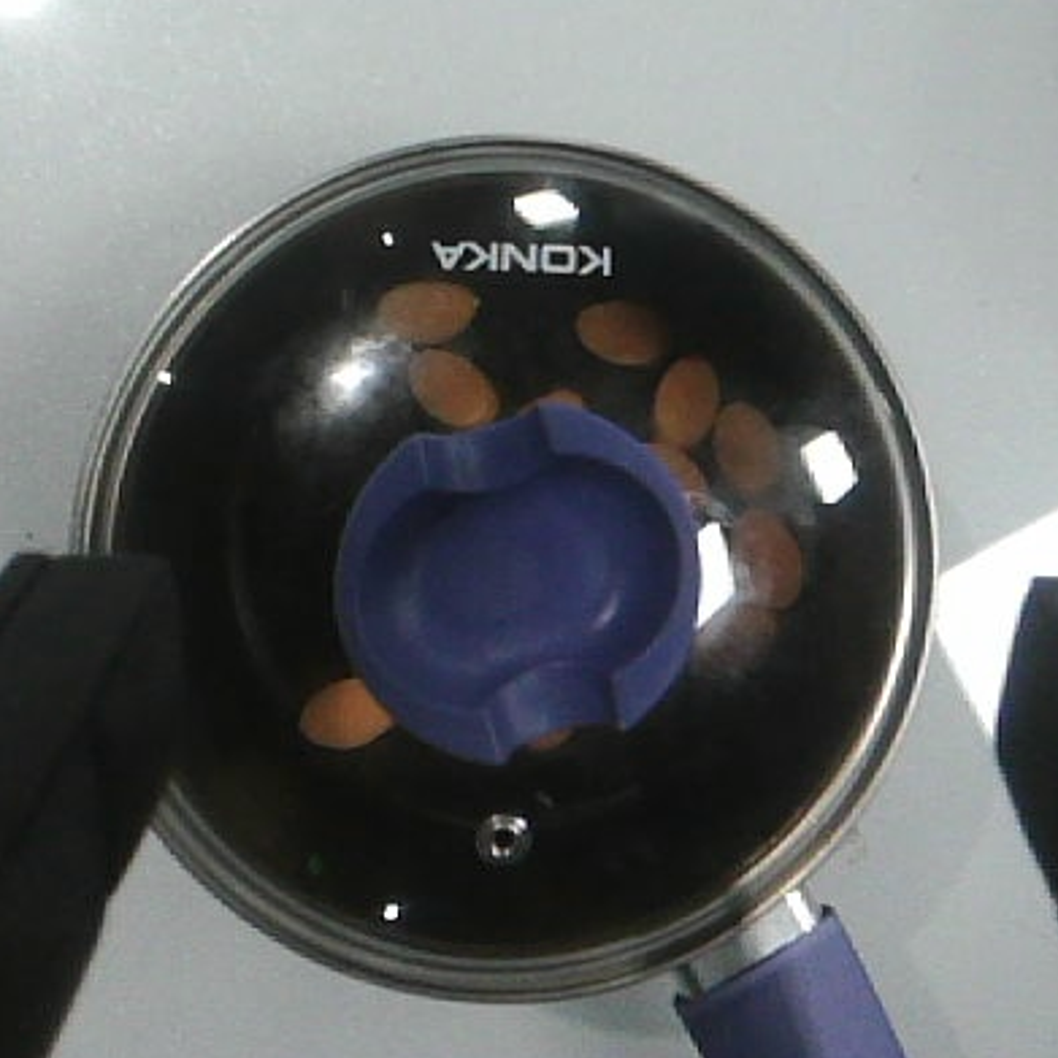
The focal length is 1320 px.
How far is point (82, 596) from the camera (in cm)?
9.8
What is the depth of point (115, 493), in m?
0.266
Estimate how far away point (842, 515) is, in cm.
27.4
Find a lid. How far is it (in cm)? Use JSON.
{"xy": [518, 466], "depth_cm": 22.9}
